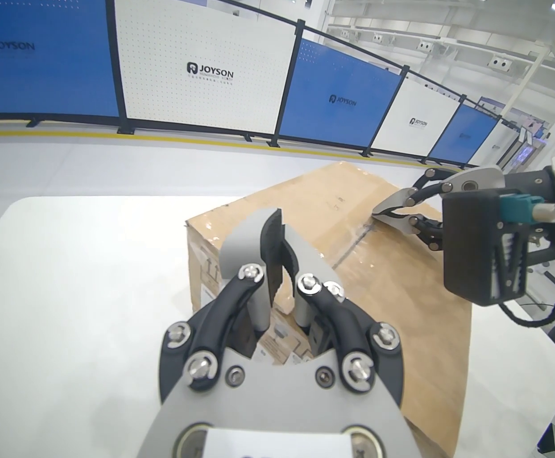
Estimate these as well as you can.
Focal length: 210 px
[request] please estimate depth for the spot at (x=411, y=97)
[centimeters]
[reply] It's about 273.6 cm away.
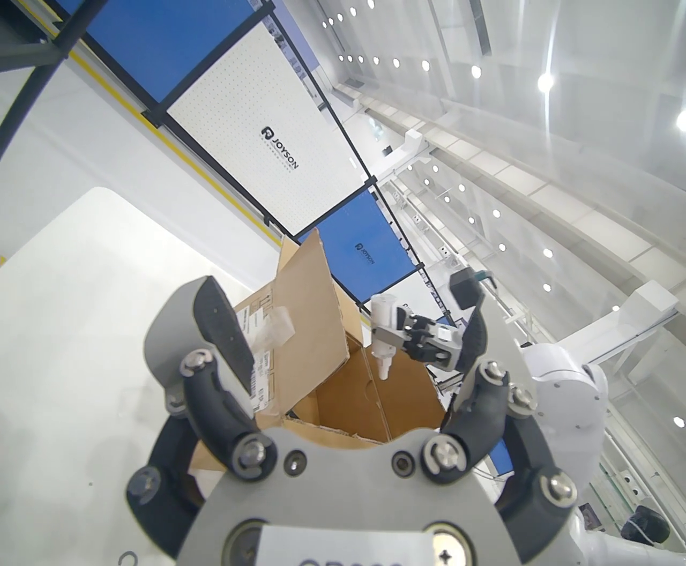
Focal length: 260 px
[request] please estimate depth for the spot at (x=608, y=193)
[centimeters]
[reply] It's about 470.2 cm away.
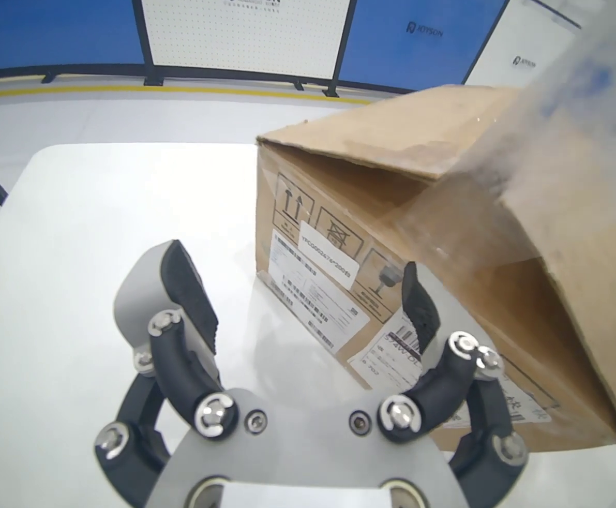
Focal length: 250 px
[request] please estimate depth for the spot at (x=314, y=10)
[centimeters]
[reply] It's about 174.1 cm away.
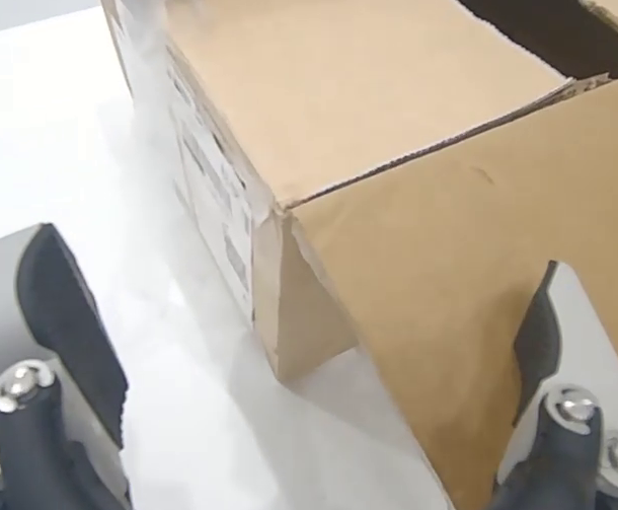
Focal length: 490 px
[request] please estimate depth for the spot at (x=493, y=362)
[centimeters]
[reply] It's about 12.4 cm away.
